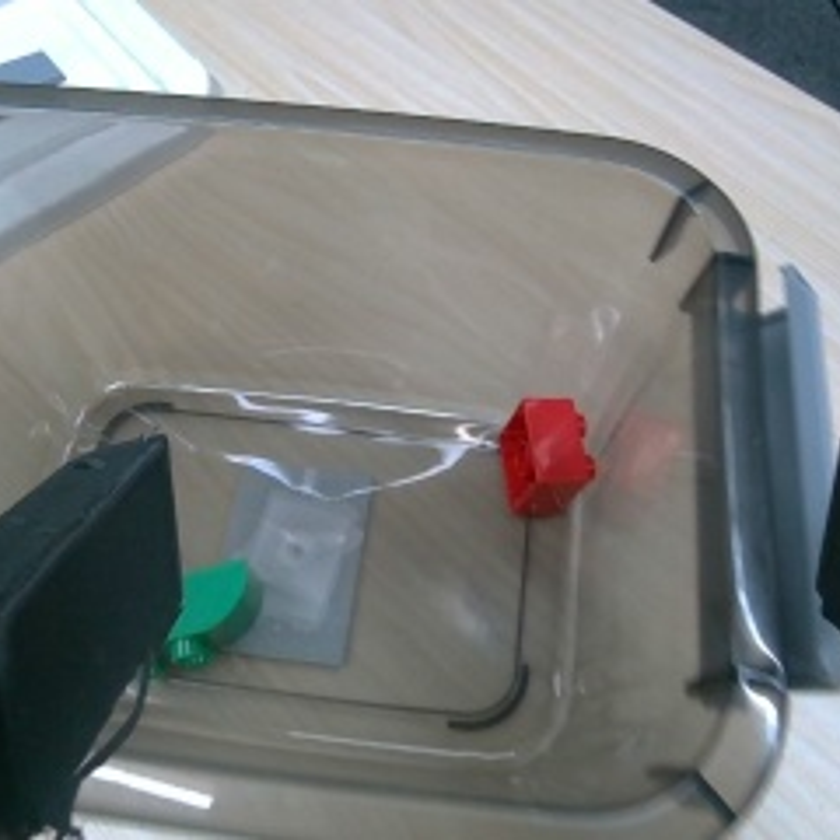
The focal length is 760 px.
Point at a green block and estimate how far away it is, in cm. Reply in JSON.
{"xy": [211, 614], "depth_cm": 23.3}
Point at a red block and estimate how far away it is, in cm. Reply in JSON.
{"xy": [544, 460], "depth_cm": 25.2}
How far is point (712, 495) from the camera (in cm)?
15.5
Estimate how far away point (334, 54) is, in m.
0.403
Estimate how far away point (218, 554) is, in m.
0.276
